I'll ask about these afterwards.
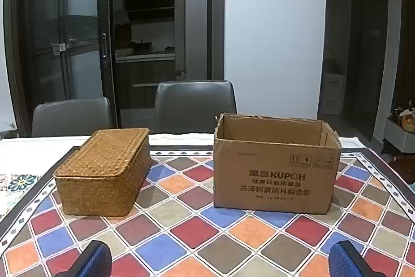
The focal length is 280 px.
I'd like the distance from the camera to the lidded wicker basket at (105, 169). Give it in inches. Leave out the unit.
19.8

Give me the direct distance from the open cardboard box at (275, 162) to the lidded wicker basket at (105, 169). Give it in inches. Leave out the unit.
12.7

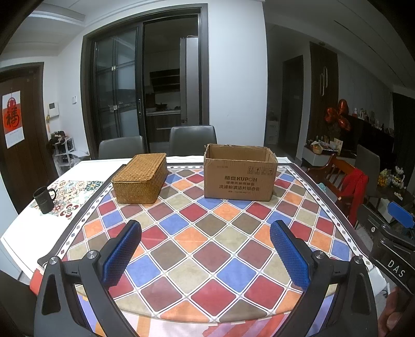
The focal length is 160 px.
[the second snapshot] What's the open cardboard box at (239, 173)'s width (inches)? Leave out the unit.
9.1

